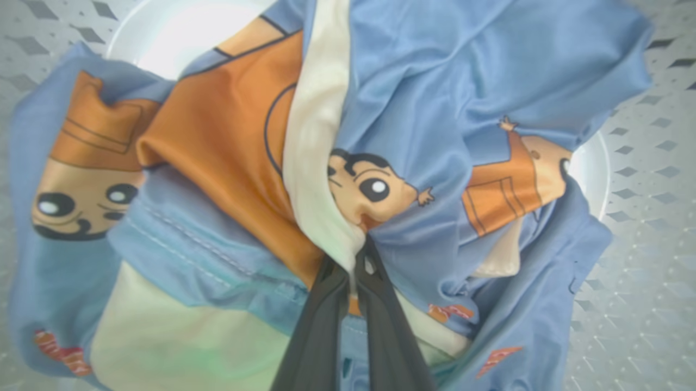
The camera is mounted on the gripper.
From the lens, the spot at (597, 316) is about 4 inches away.
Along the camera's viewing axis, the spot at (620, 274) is 4 inches out.
